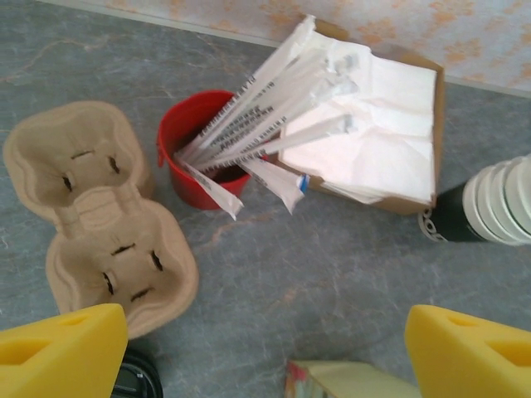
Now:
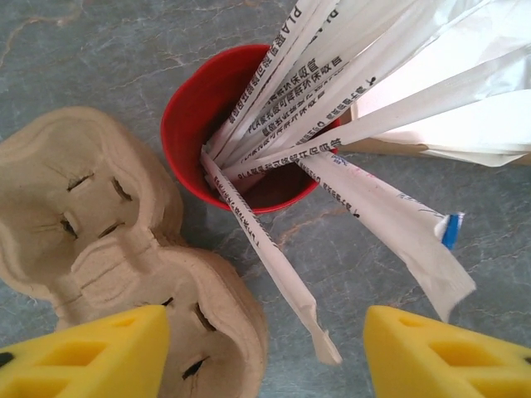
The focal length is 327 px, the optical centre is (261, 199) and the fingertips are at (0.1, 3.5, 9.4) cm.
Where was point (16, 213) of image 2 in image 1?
[35, 160]
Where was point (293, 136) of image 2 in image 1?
[239, 147]
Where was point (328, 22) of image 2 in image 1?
[268, 88]
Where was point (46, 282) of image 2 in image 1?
[52, 207]
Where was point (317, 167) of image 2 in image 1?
[250, 165]
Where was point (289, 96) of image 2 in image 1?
[240, 125]
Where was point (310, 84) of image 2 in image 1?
[254, 120]
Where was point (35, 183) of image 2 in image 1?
[51, 146]
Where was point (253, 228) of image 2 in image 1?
[208, 181]
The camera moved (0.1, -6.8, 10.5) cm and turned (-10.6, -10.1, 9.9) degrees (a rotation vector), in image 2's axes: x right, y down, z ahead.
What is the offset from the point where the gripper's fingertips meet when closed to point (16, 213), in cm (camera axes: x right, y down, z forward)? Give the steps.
Same point in image 1: (35, 160)
Lens distortion: small
Corrected for the turn = (35, 160) rotated by (10.6, 10.1, -9.9) degrees = (99, 136)
Parallax in x = 99 − 16 = 83 px
Pixels from centre = 99 − 261 = -162 px
Depth = (focal length × move right − pixels from centre × move ahead) / parallax = (327 × 0.1 − (-162) × 10.5) / 83 = (32.7 − (-1701)) / 83 = 1733.7 / 83 = 20.9 cm
Right of the camera ≈ -15.9 cm
Down from the camera ≈ 0.9 cm
Offset = (right, down, depth) − fingertips = (-15.9, 0.9, 20.9) − (0.1, 3.5, 9.4) = (-16.0, -2.6, 11.5) cm
Between the fingers? no
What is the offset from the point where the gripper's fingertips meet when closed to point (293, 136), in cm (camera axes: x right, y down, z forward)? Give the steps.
Same point in image 1: (239, 147)
Lens distortion: small
Corrected for the turn = (239, 147) rotated by (10.6, 10.1, -9.9) degrees = (283, 82)
Parallax in y = 82 − 136 = -54 px
Pixels from centre = 82 − 199 = -117 px
Depth = (focal length × move down − pixels from centre × move ahead) / parallax = (327 × (-6.8) − (-117) × 10.5) / (-54) = (-2223.6 − (-1228.5)) / (-54) = -995.1 / (-54) = 18.4 cm
Right of the camera = (x − centre x) × depth / focal length = (293 − 261) × 18.4 / 327 = 1.8 cm
Down from the camera = (y − centre y) × depth / focal length = (136 − 199) × 18.4 / 327 = -3.5 cm
Offset = (right, down, depth) − fingertips = (1.8, -3.5, 18.4) − (0.1, 3.5, 9.4) = (1.7, -7.0, 9.0) cm
Between the fingers? no
